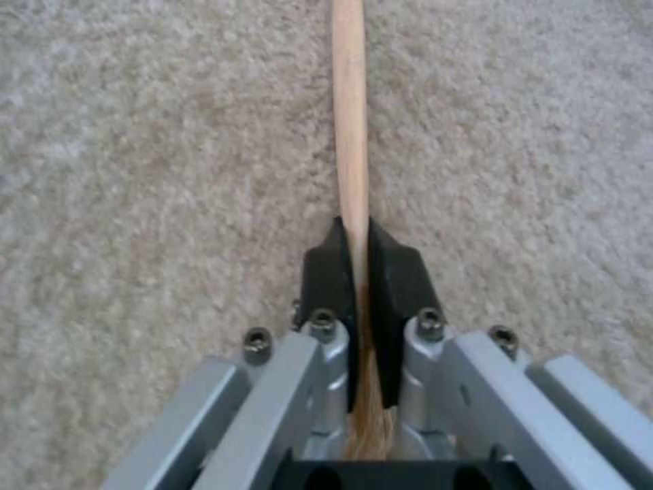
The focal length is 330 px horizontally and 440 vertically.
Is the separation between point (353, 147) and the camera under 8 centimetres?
No.

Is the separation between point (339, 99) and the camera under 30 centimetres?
Yes.

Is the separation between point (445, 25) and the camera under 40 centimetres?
Yes.

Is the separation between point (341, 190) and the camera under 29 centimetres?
Yes.

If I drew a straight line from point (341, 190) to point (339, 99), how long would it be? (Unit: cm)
3.0

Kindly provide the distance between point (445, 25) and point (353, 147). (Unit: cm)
8.1

